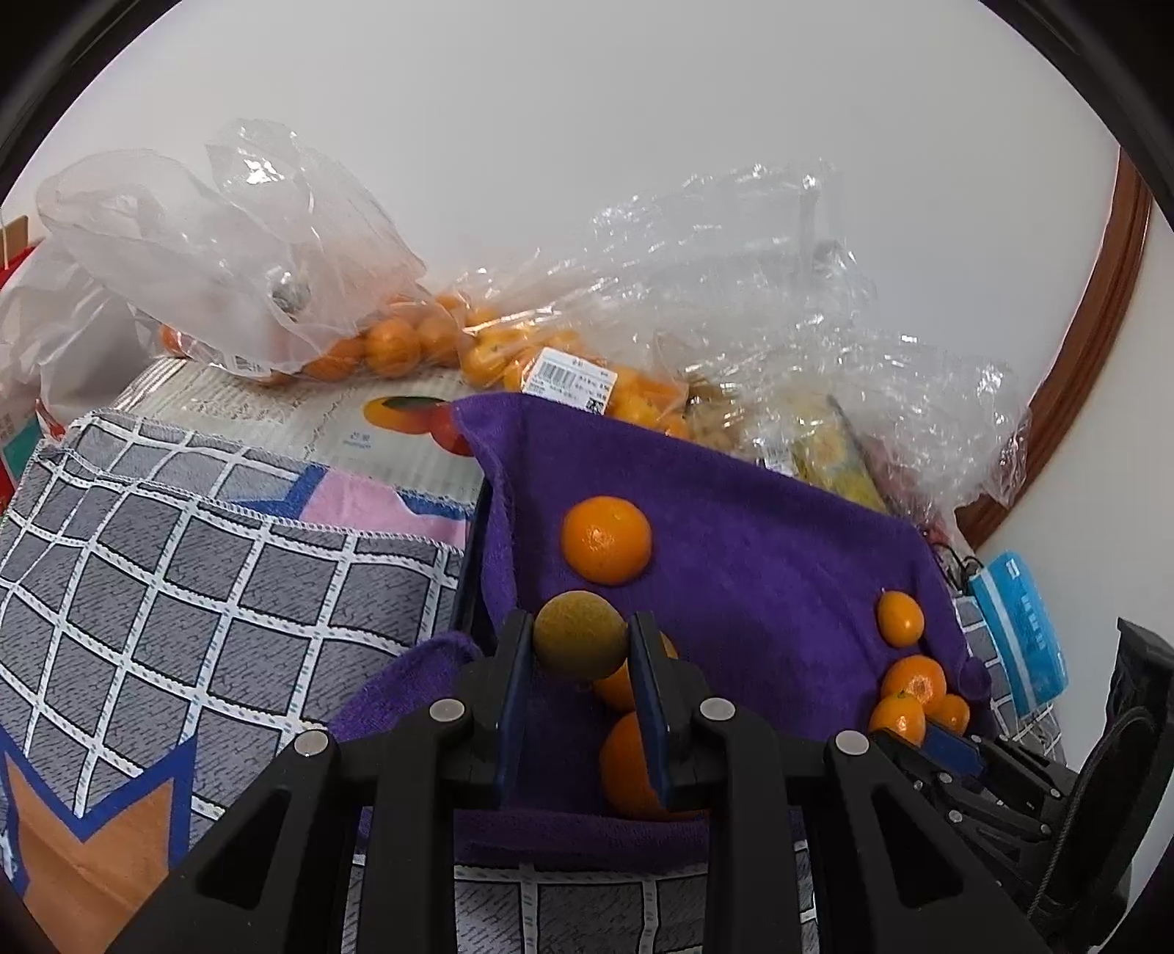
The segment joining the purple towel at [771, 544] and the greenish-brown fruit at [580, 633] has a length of 20.7cm.
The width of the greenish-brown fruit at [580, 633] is 2.4cm.
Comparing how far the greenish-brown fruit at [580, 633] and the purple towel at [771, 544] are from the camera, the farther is the purple towel.
